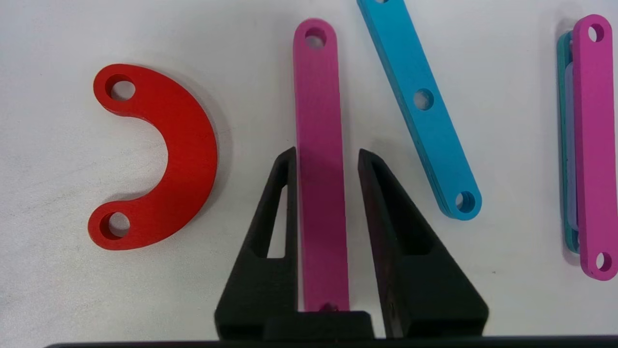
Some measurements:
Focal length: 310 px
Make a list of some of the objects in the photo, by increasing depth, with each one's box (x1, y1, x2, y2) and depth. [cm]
- red curved piece: [88, 64, 217, 250], 12.0 cm
- magenta flat bar: [294, 19, 350, 311], 12.9 cm
- magenta flat bar: [573, 14, 618, 280], 15.2 cm

